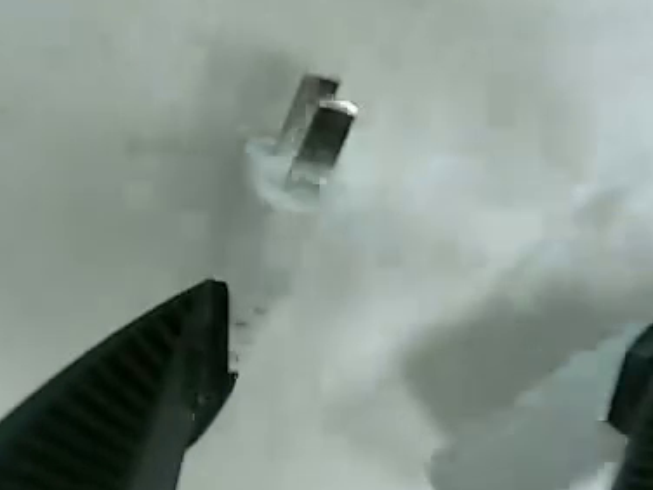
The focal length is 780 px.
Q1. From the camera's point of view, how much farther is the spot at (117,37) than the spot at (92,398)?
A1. Something like 3.3 cm.

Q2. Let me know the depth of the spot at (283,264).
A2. The camera is 15.4 cm from the spot at (283,264).

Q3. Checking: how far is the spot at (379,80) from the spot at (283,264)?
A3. Roughly 4.1 cm in a straight line.

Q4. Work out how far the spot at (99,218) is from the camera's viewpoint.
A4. Around 14.9 cm.

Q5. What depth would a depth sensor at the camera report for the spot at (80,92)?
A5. 13.9 cm.

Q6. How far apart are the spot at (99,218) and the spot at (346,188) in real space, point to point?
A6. Straight line: 4.8 cm.

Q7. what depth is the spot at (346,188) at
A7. About 14.8 cm.

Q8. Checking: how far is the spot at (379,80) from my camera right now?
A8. It's 13.9 cm away.

